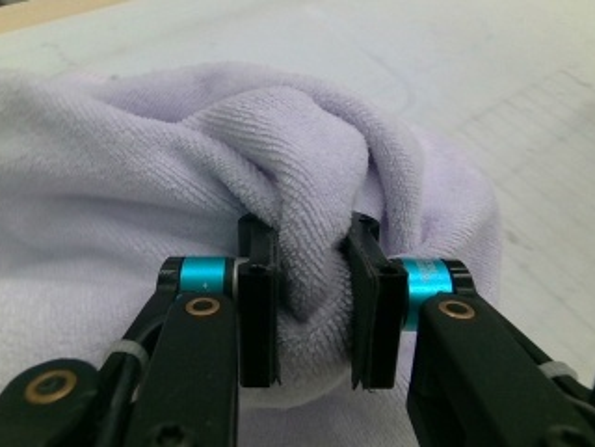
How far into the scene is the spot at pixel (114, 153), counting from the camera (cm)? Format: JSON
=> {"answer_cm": 9.9}
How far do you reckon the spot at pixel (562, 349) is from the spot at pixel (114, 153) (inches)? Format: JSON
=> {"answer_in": 8.9}
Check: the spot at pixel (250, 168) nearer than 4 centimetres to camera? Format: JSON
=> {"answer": false}
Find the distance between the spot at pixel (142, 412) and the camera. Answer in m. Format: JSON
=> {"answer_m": 0.049}
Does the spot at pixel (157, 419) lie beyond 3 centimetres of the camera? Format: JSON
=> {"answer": true}
